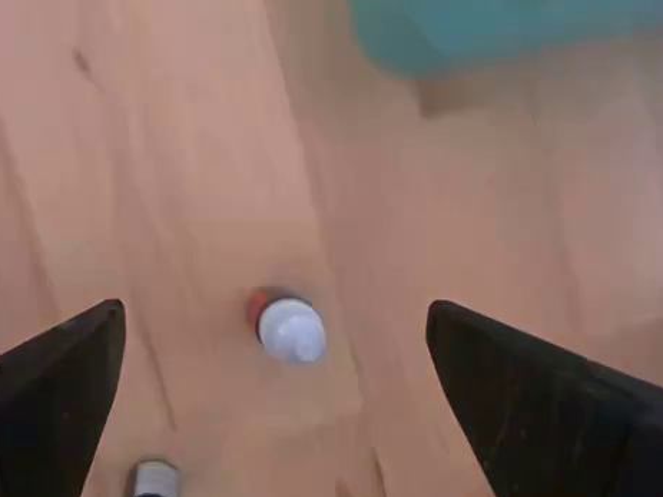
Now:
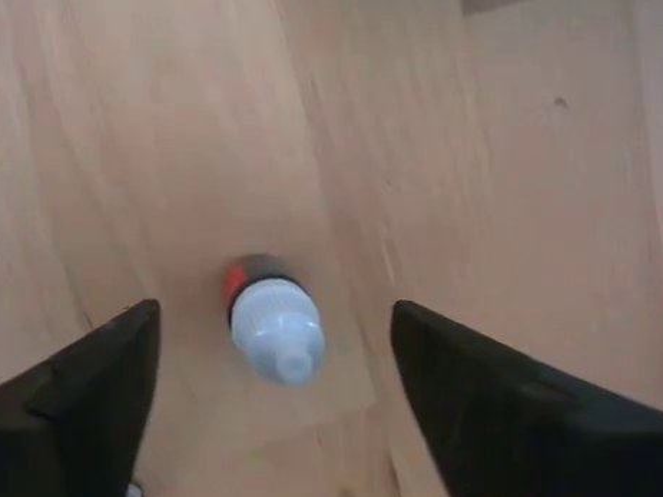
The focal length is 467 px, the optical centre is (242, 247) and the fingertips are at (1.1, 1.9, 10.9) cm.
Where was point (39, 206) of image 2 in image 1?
[116, 244]
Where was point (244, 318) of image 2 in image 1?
[269, 327]
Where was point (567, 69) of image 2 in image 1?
[495, 159]
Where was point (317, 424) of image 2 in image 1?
[317, 424]
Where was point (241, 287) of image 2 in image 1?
[264, 305]
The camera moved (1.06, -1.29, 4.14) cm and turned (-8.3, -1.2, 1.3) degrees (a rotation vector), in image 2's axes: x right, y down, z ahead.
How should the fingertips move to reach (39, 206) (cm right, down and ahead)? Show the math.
Match in image 1: (116, 244)
Lens distortion: small
With the camera's turn undone = (116, 244) rotated by (8.3, 1.2, -1.3) degrees = (124, 179)
Parallax in x = 124 - 39 = 85 px
Pixels from centre = 124 - 242 = -118 px
Depth = (focal length * move right - pixels from centre * move ahead) / parallax = (467 * 1.06 - (-118) * 4.14) / 85 = (495.02 - (-488.52)) / 85 = 983.54 / 85 = 11.6 cm
Right of the camera = (x - centre x) * depth / focal length = (39 - 242) * 11.6 / 467 = -5.0 cm
Down from the camera = (y - centre y) * depth / focal length = (206 - 247) * 11.6 / 467 = -1.0 cm
Offset = (right, down, depth) - fingertips = (-5.0, -1.0, 11.6) - (1.1, 1.9, 10.9) = (-6.1, -2.9, 0.7) cm
Would the fingertips close on that exact spot? no
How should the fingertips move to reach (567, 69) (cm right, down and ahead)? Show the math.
Match in image 1: (495, 159)
Lens distortion: small
With the camera's turn undone = (495, 159) rotated by (8.3, 1.2, -1.3) degrees = (515, 79)
Parallax in x = 515 - 567 = -52 px
Pixels from centre = 515 - 242 = 273 px
Depth = (focal length * move right - pixels from centre * move ahead) / parallax = (467 * 1.06 - 273 * 4.14) / (-52) = (495.02 - 1130.22) / (-52) = -635.2 / (-52) = 12.2 cm
Right of the camera = (x - centre x) * depth / focal length = (567 - 242) * 12.2 / 467 = 8.5 cm
Down from the camera = (y - centre y) * depth / focal length = (69 - 247) * 12.2 / 467 = -4.7 cm
Offset = (right, down, depth) - fingertips = (8.5, -4.7, 12.2) - (1.1, 1.9, 10.9) = (7.4, -6.6, 1.3) cm
Would the fingertips close on that exact spot? no
